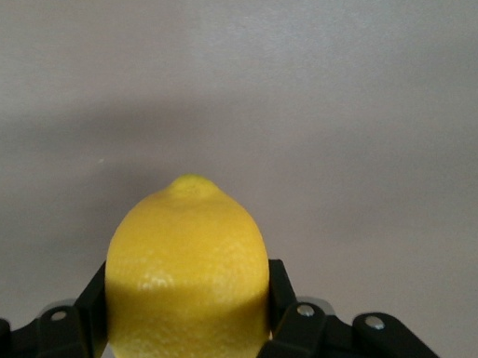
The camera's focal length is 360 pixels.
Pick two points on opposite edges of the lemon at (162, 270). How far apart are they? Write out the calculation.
Real size ≈ 5.9 cm
Endpoints: (105, 270), (267, 270)
Apparent size = 267 − 105 = 162 px
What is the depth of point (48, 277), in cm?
29.7
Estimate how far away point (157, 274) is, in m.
0.116
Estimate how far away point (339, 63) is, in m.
0.266
